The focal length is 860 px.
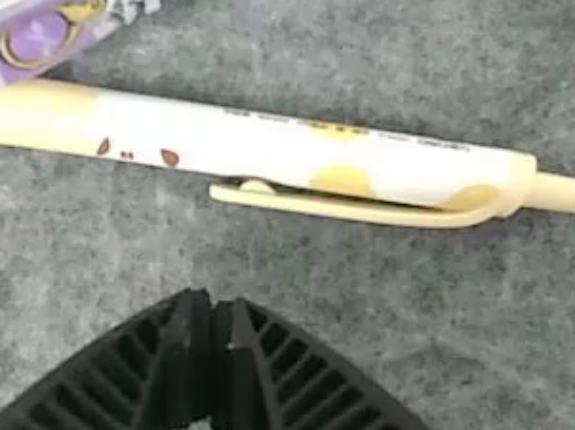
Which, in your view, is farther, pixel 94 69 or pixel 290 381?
pixel 94 69

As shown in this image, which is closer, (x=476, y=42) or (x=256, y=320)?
(x=256, y=320)

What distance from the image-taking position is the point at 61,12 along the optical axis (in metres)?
0.138

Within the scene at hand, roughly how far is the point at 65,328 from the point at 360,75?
65 mm

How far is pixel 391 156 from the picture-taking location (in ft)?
0.446

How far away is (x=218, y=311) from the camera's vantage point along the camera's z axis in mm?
129

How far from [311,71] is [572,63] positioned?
44mm

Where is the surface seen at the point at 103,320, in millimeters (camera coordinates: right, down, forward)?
(-31, 18, 144)

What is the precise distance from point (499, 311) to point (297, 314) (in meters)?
0.033

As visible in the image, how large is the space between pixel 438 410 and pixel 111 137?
69 millimetres

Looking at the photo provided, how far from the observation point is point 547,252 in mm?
143

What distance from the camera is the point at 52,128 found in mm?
139

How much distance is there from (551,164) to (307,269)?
4.5cm

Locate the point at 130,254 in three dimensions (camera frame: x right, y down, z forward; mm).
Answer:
(-26, 7, 144)

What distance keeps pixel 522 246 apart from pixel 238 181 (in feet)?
0.159

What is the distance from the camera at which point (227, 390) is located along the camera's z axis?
0.121 meters

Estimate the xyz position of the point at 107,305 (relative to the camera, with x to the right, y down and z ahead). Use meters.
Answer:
(-0.030, 0.015, 0.144)

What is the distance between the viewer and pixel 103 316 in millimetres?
144

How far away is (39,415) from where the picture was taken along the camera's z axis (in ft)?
0.338

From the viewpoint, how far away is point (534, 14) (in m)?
0.147
